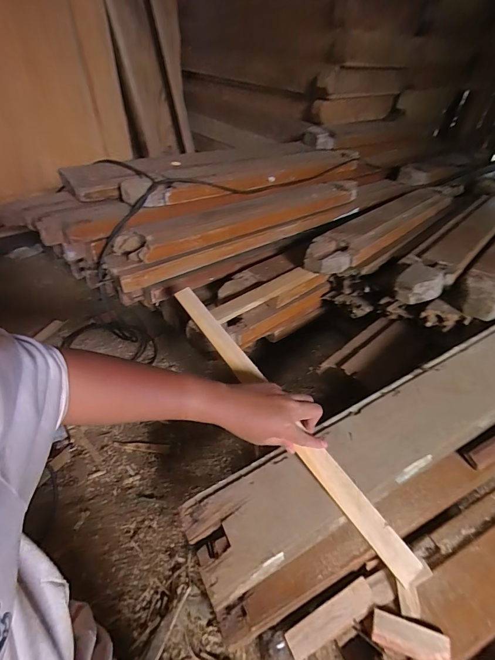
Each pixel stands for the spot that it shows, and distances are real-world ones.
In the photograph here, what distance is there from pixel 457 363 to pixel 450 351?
0.085 ft

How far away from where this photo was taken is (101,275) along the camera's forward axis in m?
0.77

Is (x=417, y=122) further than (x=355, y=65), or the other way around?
(x=417, y=122)

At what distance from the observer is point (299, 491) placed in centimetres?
49.3

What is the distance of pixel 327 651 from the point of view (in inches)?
19.87

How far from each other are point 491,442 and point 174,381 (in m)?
0.56

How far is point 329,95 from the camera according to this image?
48.39 inches

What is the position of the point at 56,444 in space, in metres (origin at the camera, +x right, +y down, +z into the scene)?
(-0.414, 0.248, 0.725)

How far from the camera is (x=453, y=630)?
0.47 metres

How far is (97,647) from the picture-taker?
38.9 cm

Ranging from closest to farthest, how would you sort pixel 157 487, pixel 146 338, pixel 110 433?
pixel 157 487, pixel 110 433, pixel 146 338

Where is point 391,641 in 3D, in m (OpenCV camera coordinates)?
(0.201, 0.435, 0.468)

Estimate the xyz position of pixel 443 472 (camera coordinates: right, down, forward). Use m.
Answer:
(0.335, 0.245, 0.574)

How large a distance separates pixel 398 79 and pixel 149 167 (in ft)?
3.69

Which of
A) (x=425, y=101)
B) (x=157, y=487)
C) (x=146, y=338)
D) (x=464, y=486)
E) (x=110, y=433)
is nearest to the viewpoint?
(x=464, y=486)

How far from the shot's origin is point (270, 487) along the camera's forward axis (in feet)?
1.65

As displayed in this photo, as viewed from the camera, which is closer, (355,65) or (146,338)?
(146,338)

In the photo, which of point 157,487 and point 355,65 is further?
point 355,65

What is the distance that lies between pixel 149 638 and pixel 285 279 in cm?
68.2

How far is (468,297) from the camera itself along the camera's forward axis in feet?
2.26

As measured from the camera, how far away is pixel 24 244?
131.2cm

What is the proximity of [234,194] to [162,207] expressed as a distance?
21.0cm

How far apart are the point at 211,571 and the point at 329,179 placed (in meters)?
1.09
